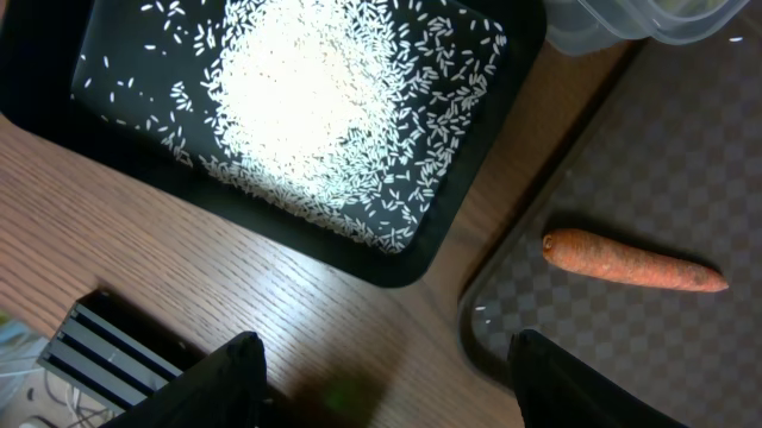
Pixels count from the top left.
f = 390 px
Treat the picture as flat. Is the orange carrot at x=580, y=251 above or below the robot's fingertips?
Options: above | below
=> above
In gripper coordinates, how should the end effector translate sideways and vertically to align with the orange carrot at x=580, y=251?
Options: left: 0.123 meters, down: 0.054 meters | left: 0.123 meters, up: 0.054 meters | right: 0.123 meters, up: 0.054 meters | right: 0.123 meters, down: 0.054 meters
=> right: 0.123 meters, down: 0.054 meters
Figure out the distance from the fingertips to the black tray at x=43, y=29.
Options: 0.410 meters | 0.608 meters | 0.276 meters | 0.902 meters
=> 0.276 meters
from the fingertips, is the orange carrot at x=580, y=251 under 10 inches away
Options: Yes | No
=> Yes
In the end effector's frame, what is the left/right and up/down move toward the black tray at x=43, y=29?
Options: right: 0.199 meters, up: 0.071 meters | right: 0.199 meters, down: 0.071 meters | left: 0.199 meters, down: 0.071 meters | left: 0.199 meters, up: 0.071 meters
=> left: 0.199 meters, up: 0.071 meters
